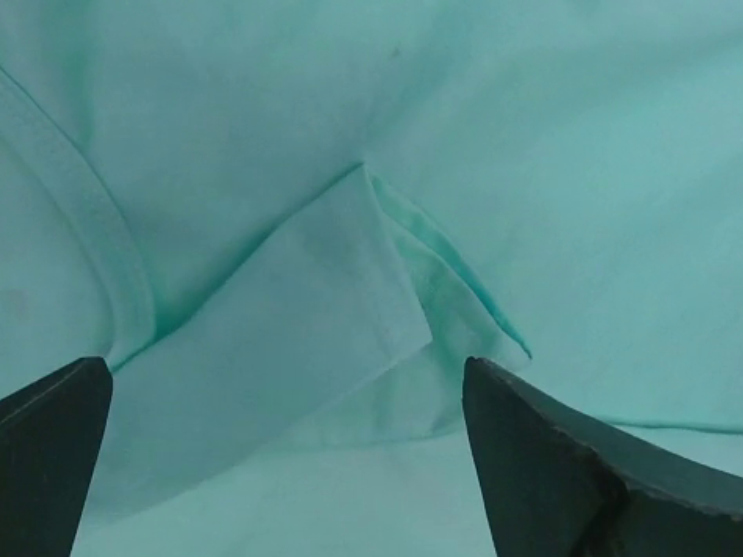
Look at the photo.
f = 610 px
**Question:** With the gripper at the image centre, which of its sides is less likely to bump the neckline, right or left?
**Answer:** right

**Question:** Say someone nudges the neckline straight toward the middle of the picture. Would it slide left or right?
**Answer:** right

